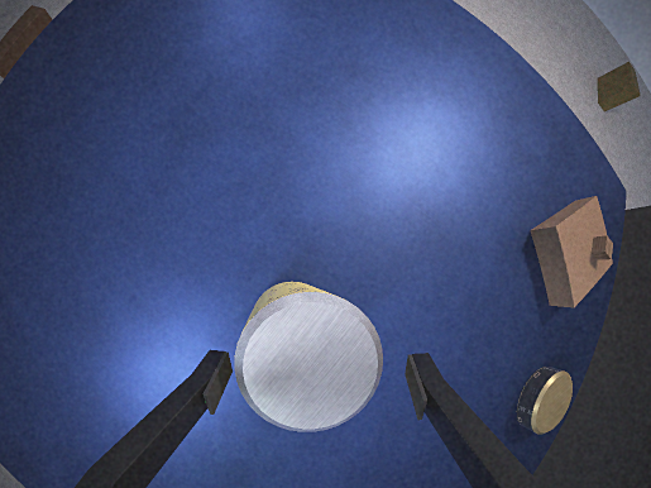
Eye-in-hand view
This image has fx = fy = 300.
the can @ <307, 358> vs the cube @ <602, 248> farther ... The cube
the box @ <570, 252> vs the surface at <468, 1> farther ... The surface at <468, 1>
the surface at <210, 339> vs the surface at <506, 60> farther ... The surface at <506, 60>
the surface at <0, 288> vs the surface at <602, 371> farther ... The surface at <602, 371>
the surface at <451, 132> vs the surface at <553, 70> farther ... The surface at <553, 70>
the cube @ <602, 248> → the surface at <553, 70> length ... 185.1 cm
